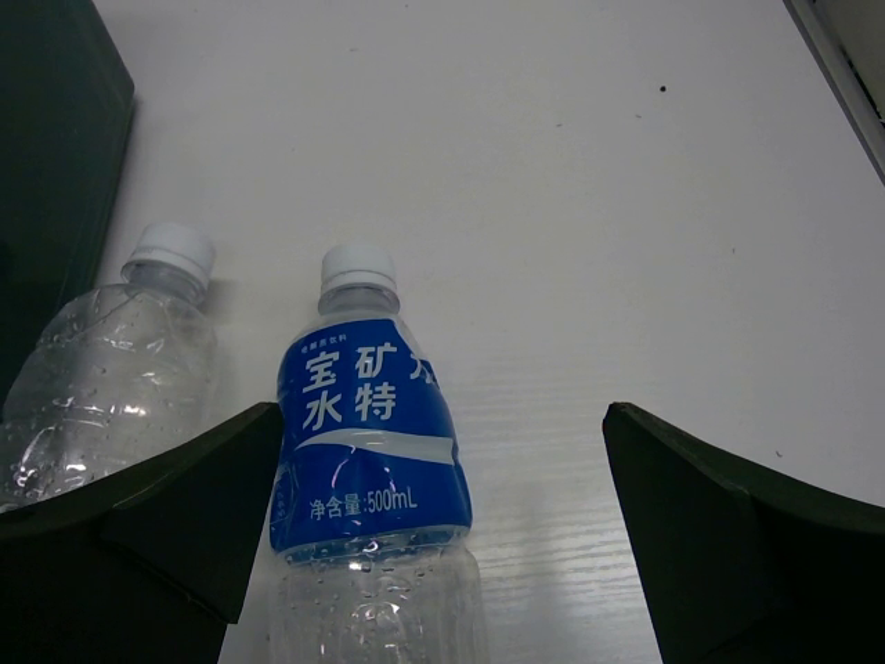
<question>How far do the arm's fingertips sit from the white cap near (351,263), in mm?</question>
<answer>87 millimeters</answer>
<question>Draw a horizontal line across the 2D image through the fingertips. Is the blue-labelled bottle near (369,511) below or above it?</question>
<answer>below</answer>
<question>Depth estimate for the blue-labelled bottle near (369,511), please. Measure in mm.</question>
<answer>154 millimeters</answer>
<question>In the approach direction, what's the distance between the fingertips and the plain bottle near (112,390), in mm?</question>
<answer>25 millimeters</answer>
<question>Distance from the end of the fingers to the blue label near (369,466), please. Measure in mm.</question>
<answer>28 millimeters</answer>
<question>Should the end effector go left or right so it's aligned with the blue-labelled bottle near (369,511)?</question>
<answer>left</answer>
